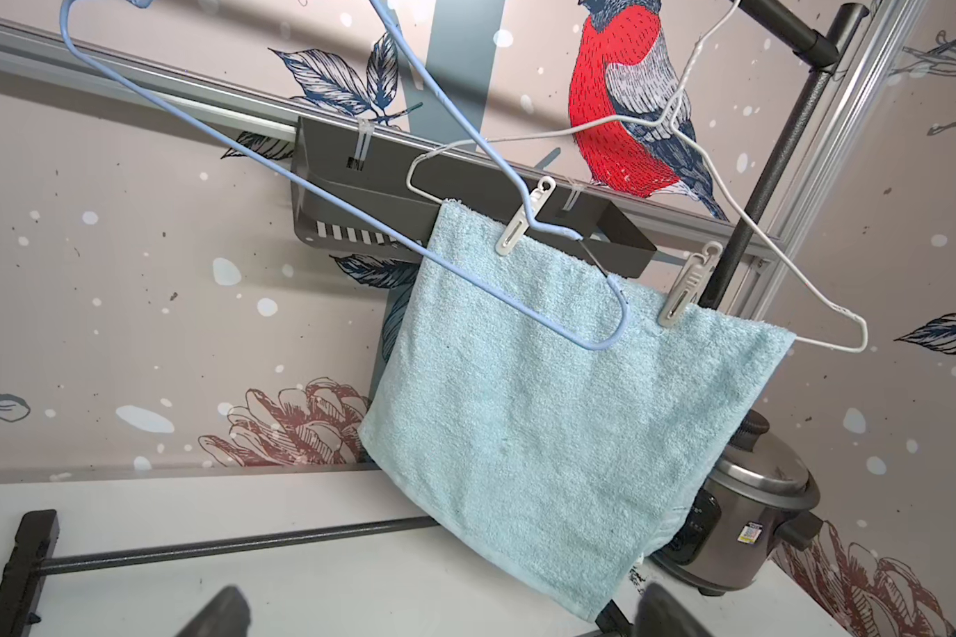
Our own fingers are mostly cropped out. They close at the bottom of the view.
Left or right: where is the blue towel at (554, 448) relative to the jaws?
Right
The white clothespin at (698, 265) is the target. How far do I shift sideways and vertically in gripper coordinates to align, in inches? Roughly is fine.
8 inches to the right / 1 inch down
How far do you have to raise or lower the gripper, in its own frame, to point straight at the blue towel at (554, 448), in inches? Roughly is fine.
8 inches down
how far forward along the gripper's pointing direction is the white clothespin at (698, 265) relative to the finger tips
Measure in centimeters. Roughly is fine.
Roughly 28 centimeters
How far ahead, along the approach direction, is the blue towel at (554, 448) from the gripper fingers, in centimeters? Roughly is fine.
Roughly 30 centimeters
